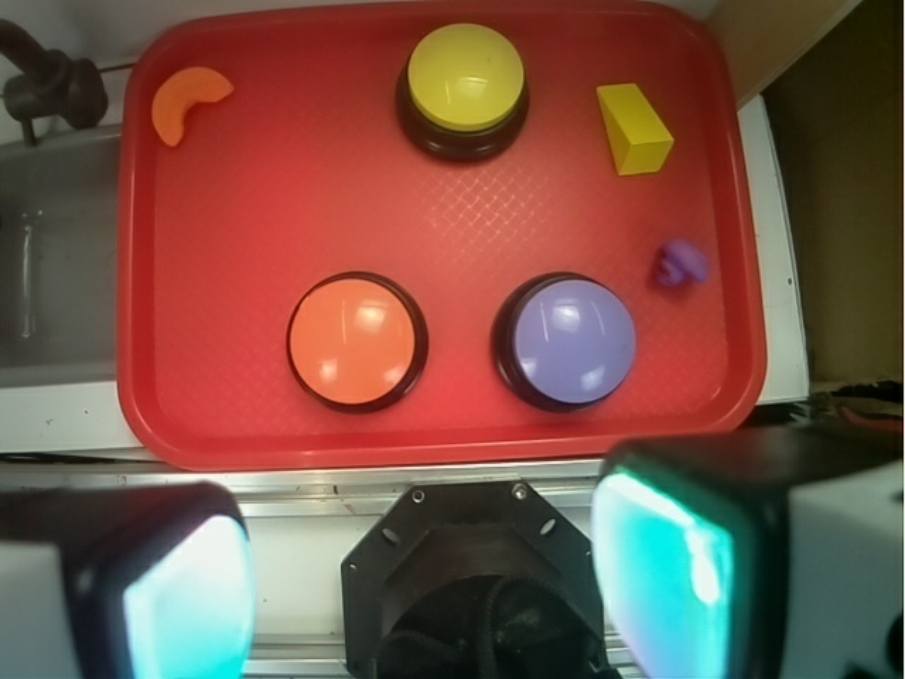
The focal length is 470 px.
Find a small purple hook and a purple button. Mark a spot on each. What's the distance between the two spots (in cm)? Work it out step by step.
Small purple hook: at (679, 265), depth ≈ 29.2 cm
Purple button: at (571, 340), depth ≈ 27.4 cm
Difference across the image ≈ 9.0 cm
Depth difference = 29.2 − 27.4 = 1.8 cm
Distance = √(difference across the image² + depth difference²) = √(9.0² + 1.8²) = 9.2 cm
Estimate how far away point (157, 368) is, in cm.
31.0
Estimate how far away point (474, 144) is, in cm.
30.7
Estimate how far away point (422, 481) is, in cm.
30.1
